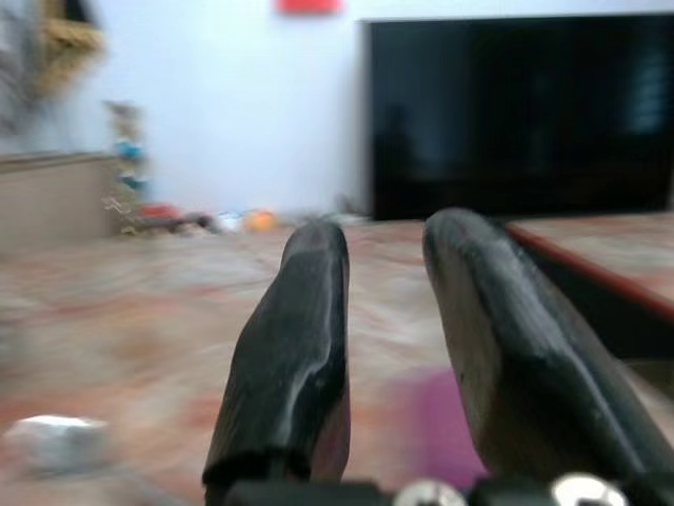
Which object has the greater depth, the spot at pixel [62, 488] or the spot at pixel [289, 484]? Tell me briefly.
The farther one is the spot at pixel [62, 488].
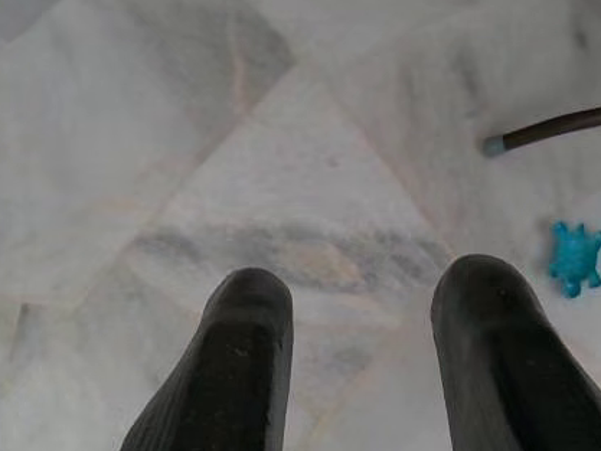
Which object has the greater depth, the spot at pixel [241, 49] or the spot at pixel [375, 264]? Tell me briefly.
The farther one is the spot at pixel [241, 49].
